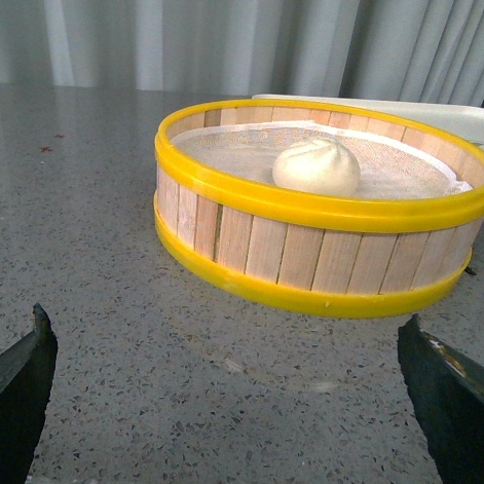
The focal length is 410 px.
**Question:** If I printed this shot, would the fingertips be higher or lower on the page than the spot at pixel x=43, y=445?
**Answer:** Higher.

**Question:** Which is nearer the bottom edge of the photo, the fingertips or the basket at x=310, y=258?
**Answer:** The fingertips.

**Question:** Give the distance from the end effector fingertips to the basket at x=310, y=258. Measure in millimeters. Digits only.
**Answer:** 116

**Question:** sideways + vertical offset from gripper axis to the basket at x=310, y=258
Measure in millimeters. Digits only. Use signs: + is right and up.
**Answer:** 53, -35

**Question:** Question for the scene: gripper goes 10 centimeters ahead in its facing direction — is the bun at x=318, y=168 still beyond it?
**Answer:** Yep.

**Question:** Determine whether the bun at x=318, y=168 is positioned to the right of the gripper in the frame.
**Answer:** Yep.

